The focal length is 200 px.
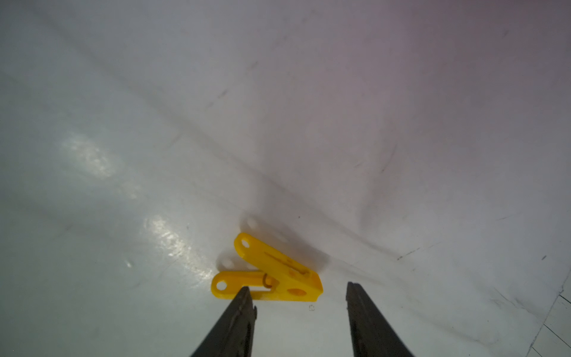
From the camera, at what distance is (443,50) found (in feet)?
0.26

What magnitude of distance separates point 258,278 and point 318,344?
0.10 m

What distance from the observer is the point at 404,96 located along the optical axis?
8.4cm

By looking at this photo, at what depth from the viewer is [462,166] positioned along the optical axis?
0.11 metres

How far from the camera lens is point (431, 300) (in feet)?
0.55

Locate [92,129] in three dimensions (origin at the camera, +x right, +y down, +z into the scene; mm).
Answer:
(-66, -15, 66)

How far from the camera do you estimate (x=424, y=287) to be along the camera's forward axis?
156 mm

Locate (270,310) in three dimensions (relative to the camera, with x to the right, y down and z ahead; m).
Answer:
(-0.014, 0.079, 0.128)

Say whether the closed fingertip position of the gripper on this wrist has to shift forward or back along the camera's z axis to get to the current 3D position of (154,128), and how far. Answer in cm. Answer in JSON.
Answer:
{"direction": "back", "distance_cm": 2.5}

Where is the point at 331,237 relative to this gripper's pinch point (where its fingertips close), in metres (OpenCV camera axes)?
(0.021, -0.020, 0.015)

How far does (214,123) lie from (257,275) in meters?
0.07

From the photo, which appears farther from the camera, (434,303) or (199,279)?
(434,303)

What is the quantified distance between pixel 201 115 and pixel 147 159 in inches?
1.02

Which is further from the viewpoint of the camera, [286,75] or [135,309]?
[135,309]

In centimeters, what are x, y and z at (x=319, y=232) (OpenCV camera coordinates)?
(1.5, 2.7, 10.7)

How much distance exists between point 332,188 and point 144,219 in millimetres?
83

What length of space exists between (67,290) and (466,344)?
0.36 meters

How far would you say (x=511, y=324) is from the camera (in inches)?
9.29

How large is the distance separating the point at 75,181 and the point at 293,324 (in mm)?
141

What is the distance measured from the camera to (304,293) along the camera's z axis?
4.36 inches

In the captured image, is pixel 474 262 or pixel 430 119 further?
pixel 474 262

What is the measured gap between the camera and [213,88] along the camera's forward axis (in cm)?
6.8

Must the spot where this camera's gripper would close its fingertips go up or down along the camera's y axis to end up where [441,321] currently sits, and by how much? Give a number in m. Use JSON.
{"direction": "down", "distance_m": 0.077}

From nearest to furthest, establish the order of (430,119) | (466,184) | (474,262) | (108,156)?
(108,156) < (430,119) < (466,184) < (474,262)

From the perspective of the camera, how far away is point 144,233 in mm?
87

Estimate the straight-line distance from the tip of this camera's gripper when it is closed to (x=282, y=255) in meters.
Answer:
0.02

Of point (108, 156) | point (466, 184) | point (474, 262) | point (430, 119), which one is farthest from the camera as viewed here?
point (474, 262)
